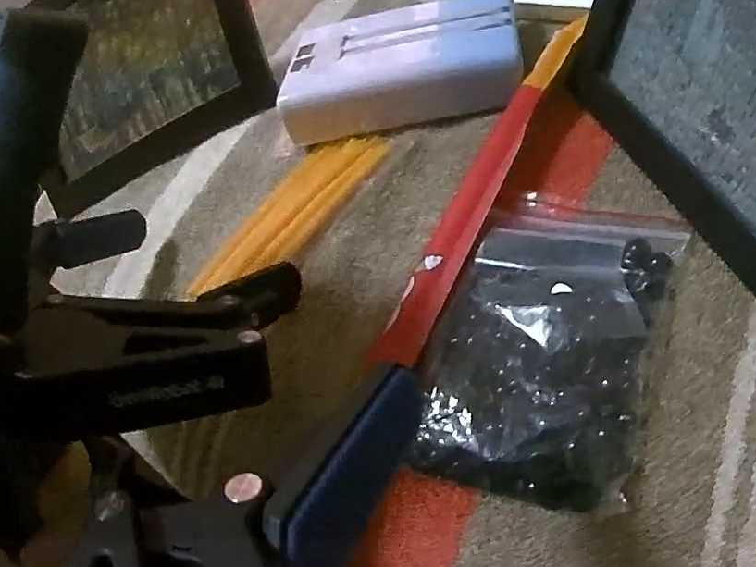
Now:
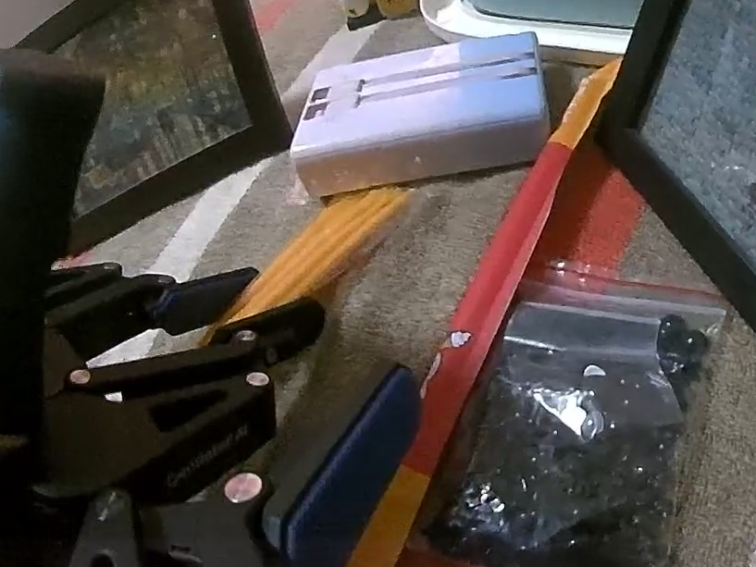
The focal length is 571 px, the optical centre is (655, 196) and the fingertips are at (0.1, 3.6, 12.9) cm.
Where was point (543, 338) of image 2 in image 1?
[512, 259]
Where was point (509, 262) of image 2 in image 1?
[479, 195]
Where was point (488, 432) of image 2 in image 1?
[458, 347]
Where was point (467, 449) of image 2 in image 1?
[438, 364]
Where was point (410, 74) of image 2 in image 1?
[391, 29]
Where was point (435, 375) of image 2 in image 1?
[408, 298]
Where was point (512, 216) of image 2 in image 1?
[484, 154]
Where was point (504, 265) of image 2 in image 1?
[475, 199]
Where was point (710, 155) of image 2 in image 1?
[672, 92]
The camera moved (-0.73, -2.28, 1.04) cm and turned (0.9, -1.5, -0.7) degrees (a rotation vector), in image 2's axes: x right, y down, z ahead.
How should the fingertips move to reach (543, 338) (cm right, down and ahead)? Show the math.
In image 1: (512, 259)
Lens distortion: small
Corrected for the turn = (512, 259) rotated by (-0.9, 1.5, 0.7) degrees = (527, 266)
Disparity in y = 266 - 338 = -72 px
Pixels from centre = 266 - 196 = 70 px
Depth = (focal length * move down - pixels from centre * move ahead) / disparity = (571 * (-2.28) - 70 * 1.04) / (-72) = (-1301.88 - 72.8) / (-72) = -1374.68 / (-72) = 19.1 cm
Right of the camera: about -3.9 cm
Down from the camera: about 4.9 cm
From the fingertips = (right, down, depth) - fingertips = (-3.9, 4.9, 19.1) - (0.1, 3.6, 12.9) = (-4.0, 1.3, 6.2) cm
Would closing now pinch that exact spot? no
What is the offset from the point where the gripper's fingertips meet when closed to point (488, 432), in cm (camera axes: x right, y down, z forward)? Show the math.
In image 1: (458, 347)
Lens distortion: too large to triangulate
Depth: about 16.4 cm
Right of the camera: about -5.3 cm
Down from the camera: about 7.5 cm
From the fingertips = (right, down, depth) - fingertips = (-5.3, 7.5, 16.4) - (0.1, 3.6, 12.9) = (-5.4, 3.9, 3.5) cm
Would closing now pinch that exact spot? no
